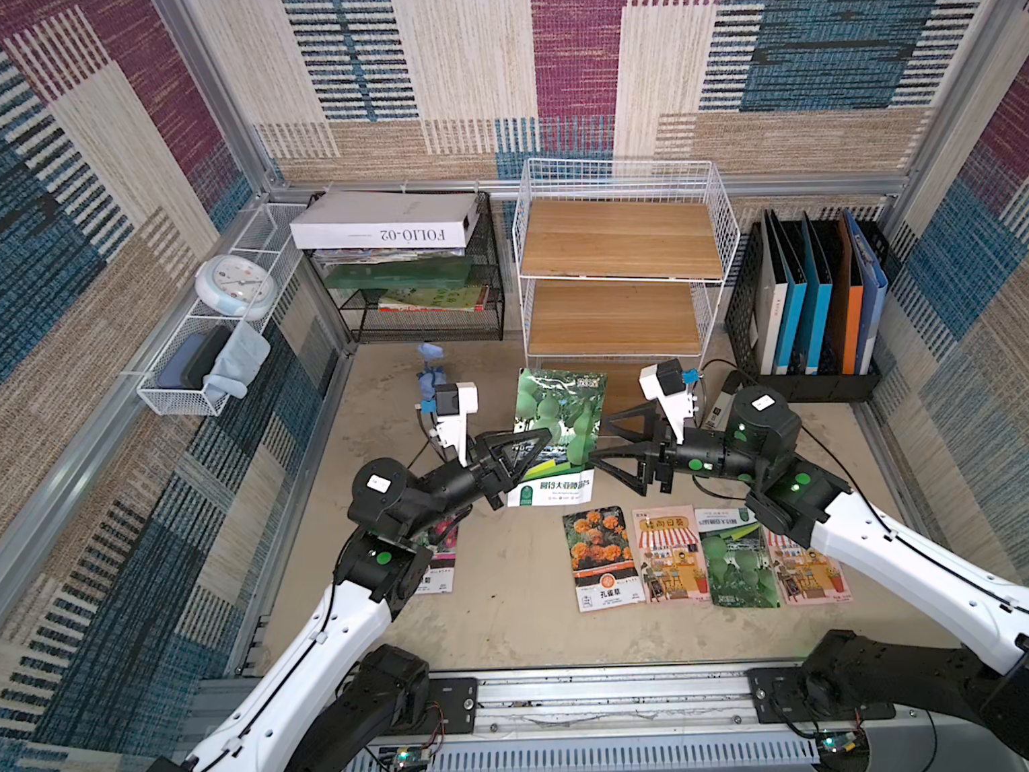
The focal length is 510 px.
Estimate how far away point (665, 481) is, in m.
0.59
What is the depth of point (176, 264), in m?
0.75
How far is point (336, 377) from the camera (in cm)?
122.1
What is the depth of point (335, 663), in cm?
47.8
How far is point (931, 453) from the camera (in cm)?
95.5
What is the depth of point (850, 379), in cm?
104.2
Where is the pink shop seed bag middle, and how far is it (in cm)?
(672, 567), 87.8 cm
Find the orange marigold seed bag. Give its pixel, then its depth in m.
(604, 564), 0.880 m
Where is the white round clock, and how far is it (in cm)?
(243, 287), 77.0 cm
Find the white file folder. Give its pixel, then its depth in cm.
(773, 287), 88.3 cm
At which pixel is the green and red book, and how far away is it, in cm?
(473, 300), 103.1 cm
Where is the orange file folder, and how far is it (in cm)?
(852, 338), 97.1 cm
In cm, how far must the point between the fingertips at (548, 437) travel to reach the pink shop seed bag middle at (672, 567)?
40.4
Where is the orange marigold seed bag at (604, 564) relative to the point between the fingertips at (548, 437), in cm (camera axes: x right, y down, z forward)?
8.6, 24.5, 24.6
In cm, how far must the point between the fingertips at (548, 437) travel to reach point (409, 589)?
22.9
